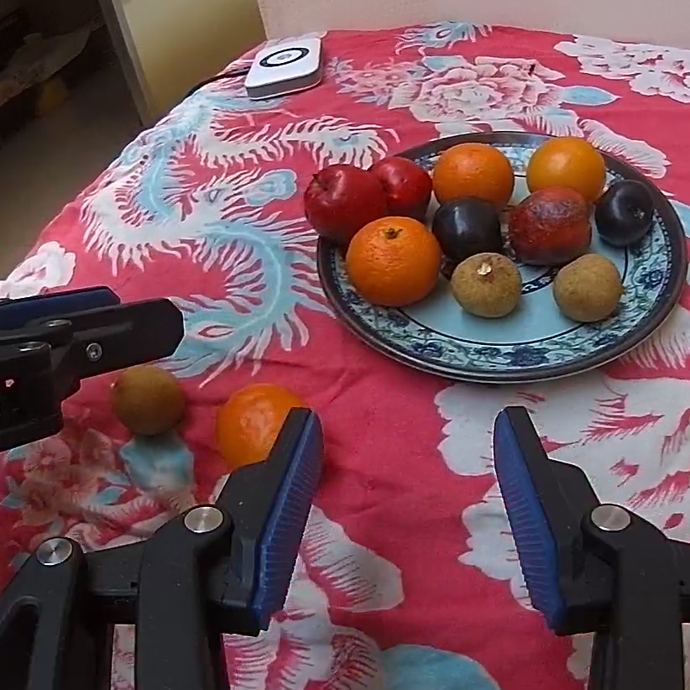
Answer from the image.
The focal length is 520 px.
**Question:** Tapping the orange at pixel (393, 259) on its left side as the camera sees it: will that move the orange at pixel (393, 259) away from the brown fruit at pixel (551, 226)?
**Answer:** No.

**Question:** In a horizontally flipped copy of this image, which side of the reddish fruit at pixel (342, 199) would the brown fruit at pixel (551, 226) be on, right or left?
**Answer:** Left.

